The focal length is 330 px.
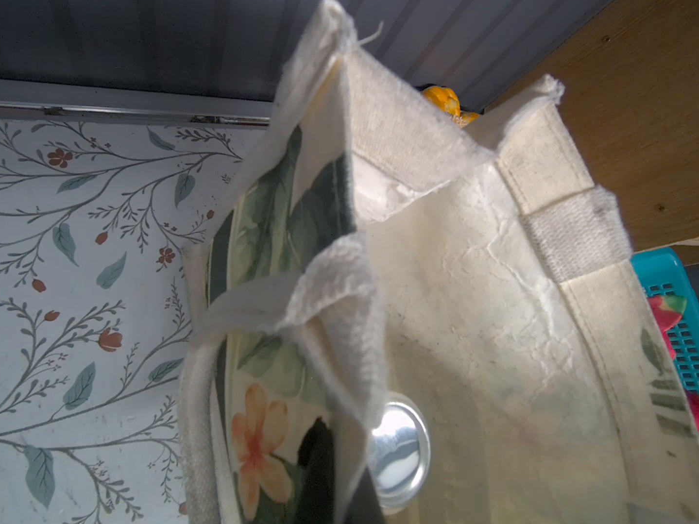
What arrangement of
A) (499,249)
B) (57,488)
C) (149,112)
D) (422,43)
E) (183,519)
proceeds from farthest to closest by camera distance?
(422,43)
(149,112)
(183,519)
(57,488)
(499,249)

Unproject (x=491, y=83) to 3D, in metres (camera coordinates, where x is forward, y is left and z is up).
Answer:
(0.467, -0.198, 0.235)

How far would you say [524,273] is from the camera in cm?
19.2

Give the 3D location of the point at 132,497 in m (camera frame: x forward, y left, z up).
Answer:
(0.232, 0.159, -0.161)

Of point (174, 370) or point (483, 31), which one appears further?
point (483, 31)

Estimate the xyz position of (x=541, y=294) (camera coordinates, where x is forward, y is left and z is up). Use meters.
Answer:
(0.193, -0.110, -0.017)

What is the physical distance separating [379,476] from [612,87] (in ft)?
1.476

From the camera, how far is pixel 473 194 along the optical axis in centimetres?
18.0

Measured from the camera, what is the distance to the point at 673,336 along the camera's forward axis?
485mm

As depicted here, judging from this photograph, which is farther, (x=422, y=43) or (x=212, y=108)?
(x=422, y=43)

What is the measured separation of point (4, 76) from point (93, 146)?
0.097 meters

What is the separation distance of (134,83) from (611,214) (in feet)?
1.307

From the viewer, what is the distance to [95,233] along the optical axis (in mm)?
256

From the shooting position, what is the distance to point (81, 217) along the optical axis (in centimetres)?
25.4

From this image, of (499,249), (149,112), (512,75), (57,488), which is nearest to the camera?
(499,249)

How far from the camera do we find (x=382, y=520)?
64 millimetres

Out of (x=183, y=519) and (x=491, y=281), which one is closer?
(x=491, y=281)

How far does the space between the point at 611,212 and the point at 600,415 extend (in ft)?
0.371

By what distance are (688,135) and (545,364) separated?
0.294 metres

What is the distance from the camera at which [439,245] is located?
0.636 feet

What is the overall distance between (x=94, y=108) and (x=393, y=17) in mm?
289

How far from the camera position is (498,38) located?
387 millimetres

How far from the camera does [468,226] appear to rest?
187 mm
